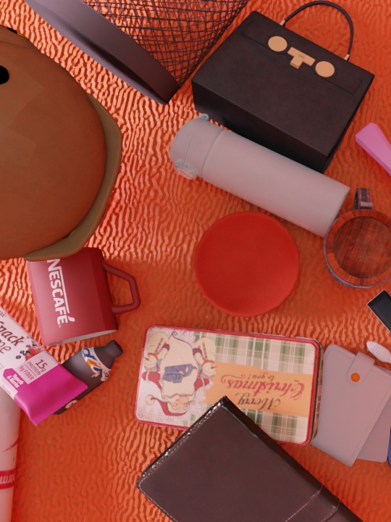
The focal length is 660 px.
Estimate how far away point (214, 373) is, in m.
0.714
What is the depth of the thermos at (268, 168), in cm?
76.8
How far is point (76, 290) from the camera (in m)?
0.724
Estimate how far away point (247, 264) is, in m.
0.756
